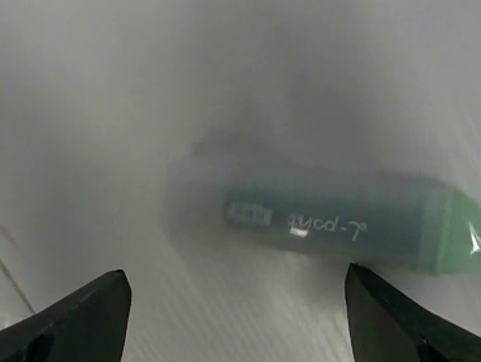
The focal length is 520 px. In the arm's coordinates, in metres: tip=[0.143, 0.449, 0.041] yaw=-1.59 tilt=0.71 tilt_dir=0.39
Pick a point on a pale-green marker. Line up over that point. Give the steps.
Pale-green marker: pixel (415, 223)
Going straight down, the gripper lands at: (250, 267)
Offset right in the image ≈ 0.048 m
Offset up in the image ≈ 0.018 m
Image right, in the arm's axes = (cos(yaw), sin(yaw)) = (cos(-1.59), sin(-1.59)) = (-0.019, -1.000)
Image up, in the arm's axes = (-sin(yaw), cos(yaw)) = (1.000, -0.019)
Move = offset right · image right + offset up · image up = 0.048 · (-0.019, -1.000) + 0.018 · (1.000, -0.019) = (0.017, -0.048) m
New position = tip + move = (0.143, 0.449) + (0.017, -0.048) = (0.160, 0.401) m
Length of the move = √(0.017² + (-0.048)²) = 0.051 m
Already lined up (within 0.02 m)? 0.051 ≥ 0.02, so no
